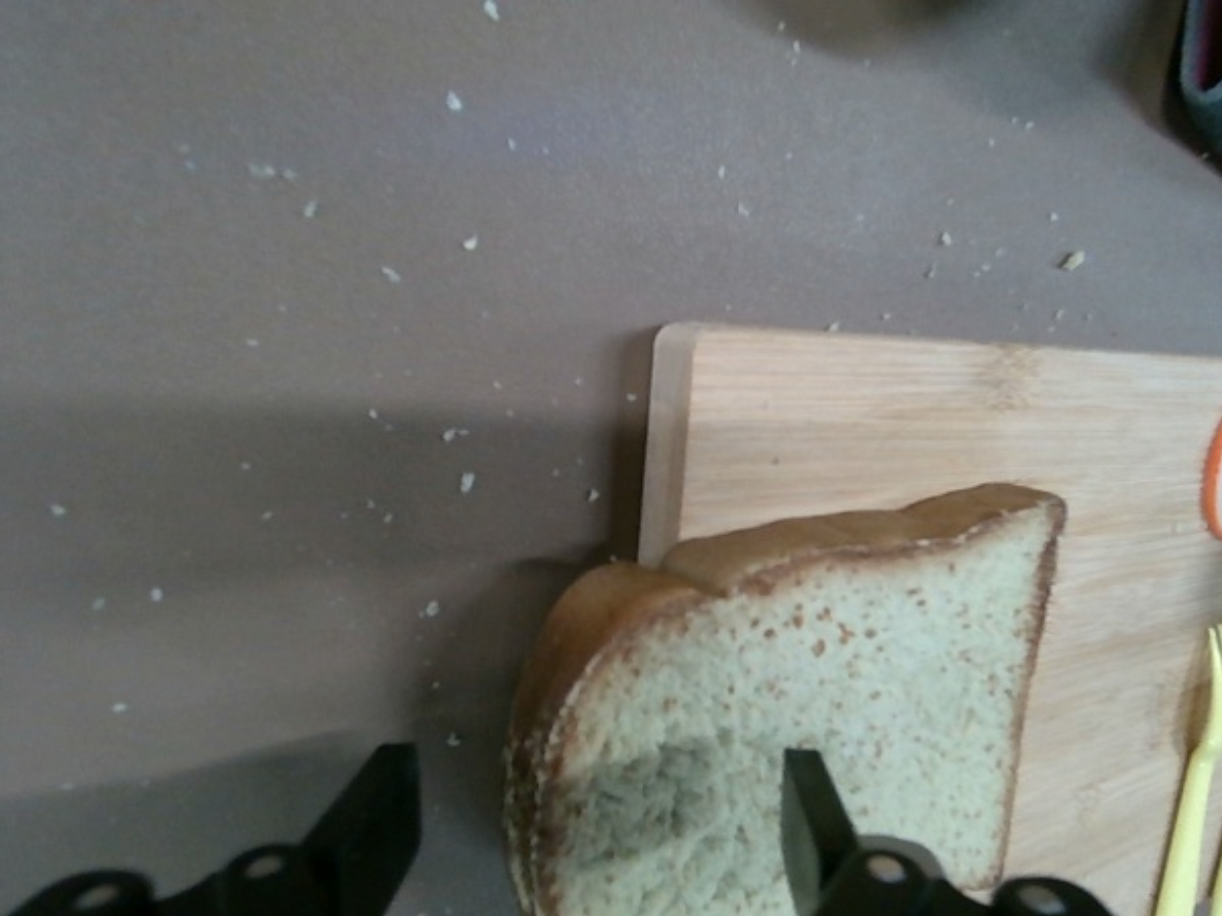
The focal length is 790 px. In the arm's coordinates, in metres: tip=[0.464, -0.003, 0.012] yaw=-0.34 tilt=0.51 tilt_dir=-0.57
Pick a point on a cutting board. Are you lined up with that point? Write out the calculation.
Cutting board: pixel (772, 423)
Spot straight below the gripper: (606, 780)
Offset right in the image ≈ 0.044 m
Offset up in the image ≈ 0.071 m
Image right, in the arm's axes = (cos(yaw), sin(yaw)) = (cos(-0.34), sin(-0.34)) = (0.943, -0.333)
Image up, in the arm's axes = (-sin(yaw), cos(yaw)) = (0.333, 0.943)
Move = offset right · image right + offset up · image up = 0.044 · (0.943, -0.333) + 0.071 · (0.333, 0.943) = (0.065, 0.052) m
Target = tip + move = (0.464, -0.003) + (0.065, 0.052) = (0.529, 0.049) m
Length of the move = √(0.065² + 0.052²) = 0.083 m
Lined up (within 0.02 m)? 0.083 ≥ 0.02, so no
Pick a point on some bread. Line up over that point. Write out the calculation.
Bread: pixel (863, 637)
Spot straight below the gripper: (606, 780)
Offset right in the image ≈ 0.057 m
Offset up in the image ≈ 0.024 m
Image right, in the arm's axes = (cos(yaw), sin(yaw)) = (cos(-0.34), sin(-0.34)) = (0.943, -0.333)
Image up, in the arm's axes = (-sin(yaw), cos(yaw)) = (0.333, 0.943)
Move = offset right · image right + offset up · image up = 0.057 · (0.943, -0.333) + 0.024 · (0.333, 0.943) = (0.062, 0.004) m
Target = tip + move = (0.464, -0.003) + (0.062, 0.004) = (0.526, 0.001) m
Length of the move = √(0.062² + 0.004²) = 0.062 m
Lined up before the move (within 0.02 m)? 0.062 ≥ 0.02, so no
